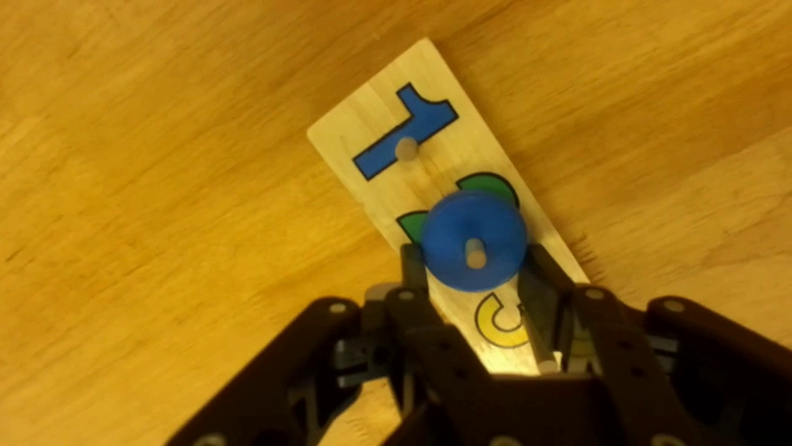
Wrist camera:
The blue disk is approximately 4 cm in width.
